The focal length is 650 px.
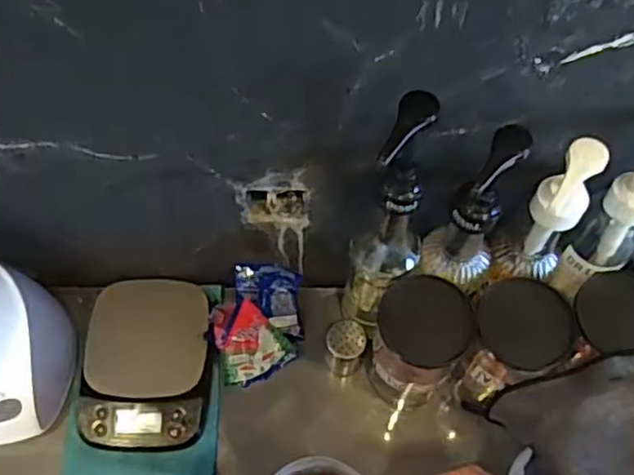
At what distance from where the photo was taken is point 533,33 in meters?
0.468

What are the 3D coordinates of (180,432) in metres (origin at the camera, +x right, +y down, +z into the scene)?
(-0.157, 0.225, 0.739)

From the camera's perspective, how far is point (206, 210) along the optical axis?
0.676m

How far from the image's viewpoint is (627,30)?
1.527 ft

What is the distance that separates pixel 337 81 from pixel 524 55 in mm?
140

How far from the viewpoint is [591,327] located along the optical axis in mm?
751

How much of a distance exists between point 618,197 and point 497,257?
0.135m

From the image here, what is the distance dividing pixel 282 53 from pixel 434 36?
110 millimetres

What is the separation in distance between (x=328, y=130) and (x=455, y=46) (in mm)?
129

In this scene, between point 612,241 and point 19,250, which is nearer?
point 612,241

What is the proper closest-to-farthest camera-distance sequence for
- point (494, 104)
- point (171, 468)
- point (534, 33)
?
point (534, 33) → point (494, 104) → point (171, 468)

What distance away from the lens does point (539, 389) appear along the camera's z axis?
587 mm

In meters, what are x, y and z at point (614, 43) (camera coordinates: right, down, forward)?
(0.215, -0.140, 0.477)

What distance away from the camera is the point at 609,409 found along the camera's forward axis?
0.548 m

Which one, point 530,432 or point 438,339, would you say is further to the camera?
point 438,339

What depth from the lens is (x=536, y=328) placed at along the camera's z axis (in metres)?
0.631

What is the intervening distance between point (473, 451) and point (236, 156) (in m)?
0.436

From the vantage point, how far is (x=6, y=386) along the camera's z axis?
662 millimetres

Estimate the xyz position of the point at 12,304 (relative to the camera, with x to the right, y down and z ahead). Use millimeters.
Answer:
(-309, 68, 647)

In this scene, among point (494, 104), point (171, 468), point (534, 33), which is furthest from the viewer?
point (171, 468)

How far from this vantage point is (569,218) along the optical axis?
0.593 meters

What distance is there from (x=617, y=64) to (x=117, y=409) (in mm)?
614

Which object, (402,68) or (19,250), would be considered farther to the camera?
(19,250)
